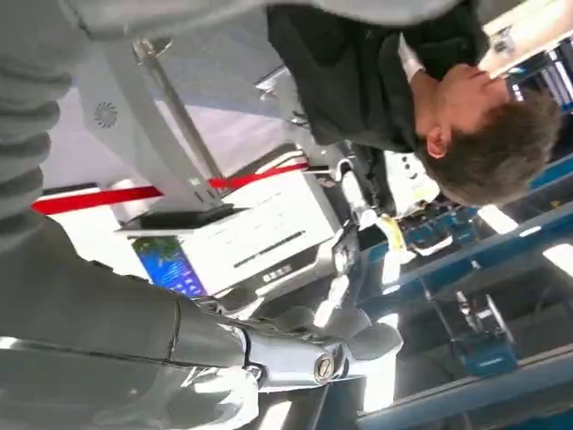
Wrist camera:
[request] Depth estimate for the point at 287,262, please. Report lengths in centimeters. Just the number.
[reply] 652.3
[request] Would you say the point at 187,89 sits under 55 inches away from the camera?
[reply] no
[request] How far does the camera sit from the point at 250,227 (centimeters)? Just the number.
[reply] 653.7
